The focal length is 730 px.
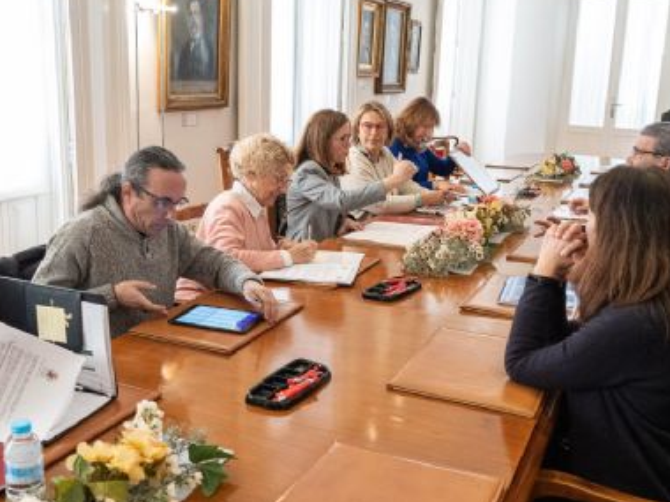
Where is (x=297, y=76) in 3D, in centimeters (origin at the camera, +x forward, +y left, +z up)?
(695, 37, 166)

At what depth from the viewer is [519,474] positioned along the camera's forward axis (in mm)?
1449

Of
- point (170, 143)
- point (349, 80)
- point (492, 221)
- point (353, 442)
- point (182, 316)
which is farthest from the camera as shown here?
point (349, 80)

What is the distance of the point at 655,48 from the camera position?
9.62 m

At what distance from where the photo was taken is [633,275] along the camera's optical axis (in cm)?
168

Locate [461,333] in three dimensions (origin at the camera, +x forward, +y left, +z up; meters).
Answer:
(2.13, -0.35, -0.23)

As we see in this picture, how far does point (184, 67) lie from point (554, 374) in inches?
151

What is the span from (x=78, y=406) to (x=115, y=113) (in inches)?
117

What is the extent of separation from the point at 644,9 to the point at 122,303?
9.27 metres

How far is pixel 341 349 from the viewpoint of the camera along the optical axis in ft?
6.49

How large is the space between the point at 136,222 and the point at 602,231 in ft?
4.29

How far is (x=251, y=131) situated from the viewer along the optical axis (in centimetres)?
570

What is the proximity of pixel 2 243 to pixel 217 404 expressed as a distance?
9.37 feet

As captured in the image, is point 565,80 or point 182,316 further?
point 565,80

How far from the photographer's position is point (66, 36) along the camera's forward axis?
152 inches

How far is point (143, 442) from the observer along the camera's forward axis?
3.52 feet

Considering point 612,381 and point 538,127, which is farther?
point 538,127

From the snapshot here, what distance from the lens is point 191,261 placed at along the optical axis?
248 centimetres

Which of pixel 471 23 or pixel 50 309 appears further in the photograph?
pixel 471 23

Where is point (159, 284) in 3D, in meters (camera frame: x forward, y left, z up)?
(2.34, 0.57, -0.11)

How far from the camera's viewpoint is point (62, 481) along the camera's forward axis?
101 centimetres

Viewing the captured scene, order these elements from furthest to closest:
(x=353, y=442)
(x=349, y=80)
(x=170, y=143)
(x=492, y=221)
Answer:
(x=349, y=80) > (x=170, y=143) > (x=492, y=221) > (x=353, y=442)

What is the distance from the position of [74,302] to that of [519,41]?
943 centimetres
